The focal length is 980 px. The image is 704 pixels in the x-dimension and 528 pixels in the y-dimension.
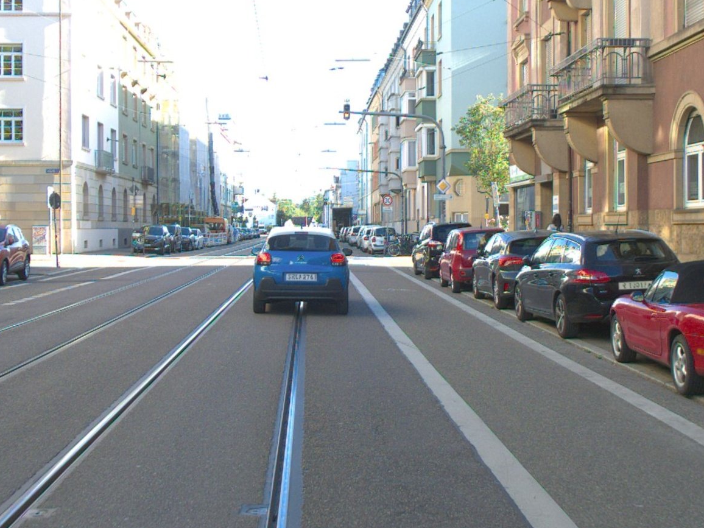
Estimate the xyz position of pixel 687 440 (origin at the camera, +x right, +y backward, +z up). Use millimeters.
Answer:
(2564, -7611, -1277)

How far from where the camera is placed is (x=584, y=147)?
81.9 feet

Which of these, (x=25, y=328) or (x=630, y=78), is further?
(x=630, y=78)

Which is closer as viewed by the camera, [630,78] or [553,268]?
[553,268]

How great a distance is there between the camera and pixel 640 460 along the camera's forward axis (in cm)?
686

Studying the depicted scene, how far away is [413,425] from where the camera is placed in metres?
7.66

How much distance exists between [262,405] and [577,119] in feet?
60.4

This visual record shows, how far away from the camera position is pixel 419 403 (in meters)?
8.69

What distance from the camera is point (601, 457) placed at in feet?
22.5

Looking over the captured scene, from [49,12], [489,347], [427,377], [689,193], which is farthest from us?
[49,12]

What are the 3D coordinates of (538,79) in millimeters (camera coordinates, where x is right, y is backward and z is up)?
(5977, -31406, 5625)

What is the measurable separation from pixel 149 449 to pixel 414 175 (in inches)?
2489

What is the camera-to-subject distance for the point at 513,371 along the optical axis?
35.9ft

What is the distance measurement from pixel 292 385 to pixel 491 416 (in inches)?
85.6

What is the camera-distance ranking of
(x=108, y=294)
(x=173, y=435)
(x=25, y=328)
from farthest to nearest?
(x=108, y=294), (x=25, y=328), (x=173, y=435)

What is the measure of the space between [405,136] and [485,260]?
49018 millimetres

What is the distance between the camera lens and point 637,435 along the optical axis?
25.3ft

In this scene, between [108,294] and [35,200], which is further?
[35,200]

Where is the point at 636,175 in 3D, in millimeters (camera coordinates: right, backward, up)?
(6411, -22276, 1900)

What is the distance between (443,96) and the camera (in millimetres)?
55509

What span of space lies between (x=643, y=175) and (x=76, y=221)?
120ft

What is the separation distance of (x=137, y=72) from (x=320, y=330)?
6003 centimetres

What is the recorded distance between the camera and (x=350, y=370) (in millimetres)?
10482
